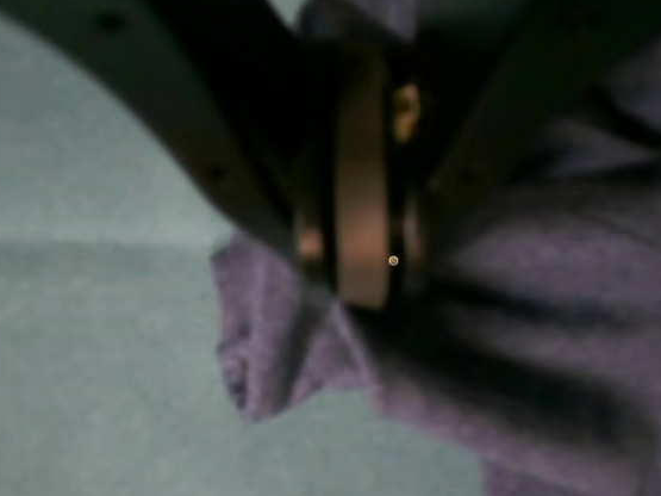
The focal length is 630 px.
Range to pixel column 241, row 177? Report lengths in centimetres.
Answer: Its depth is about 8.2cm.
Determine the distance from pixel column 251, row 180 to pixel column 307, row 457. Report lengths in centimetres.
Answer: My estimate is 11.1cm.
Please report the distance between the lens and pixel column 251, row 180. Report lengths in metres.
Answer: Roughly 0.083m from the viewpoint.
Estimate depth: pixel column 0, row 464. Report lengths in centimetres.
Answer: About 16.9cm from the camera.
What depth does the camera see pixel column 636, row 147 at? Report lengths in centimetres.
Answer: About 14.1cm.
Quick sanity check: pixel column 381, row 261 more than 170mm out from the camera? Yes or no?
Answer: no
